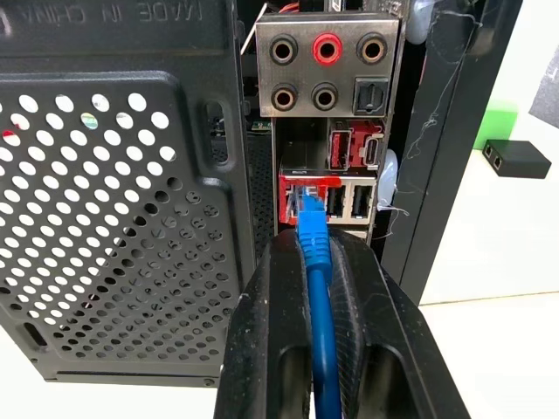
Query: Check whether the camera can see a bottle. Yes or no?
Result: No.
